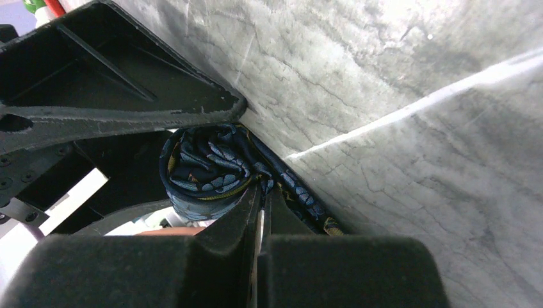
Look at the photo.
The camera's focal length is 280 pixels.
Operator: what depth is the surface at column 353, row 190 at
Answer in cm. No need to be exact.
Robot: Approximately 10 cm
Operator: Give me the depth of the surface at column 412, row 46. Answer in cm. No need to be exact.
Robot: Approximately 5 cm
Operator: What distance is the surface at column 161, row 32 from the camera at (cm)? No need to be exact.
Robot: Approximately 15 cm
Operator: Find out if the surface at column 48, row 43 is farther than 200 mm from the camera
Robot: Nope
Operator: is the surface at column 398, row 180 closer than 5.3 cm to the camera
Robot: Nope
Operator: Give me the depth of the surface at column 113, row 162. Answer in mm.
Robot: Approximately 175 mm
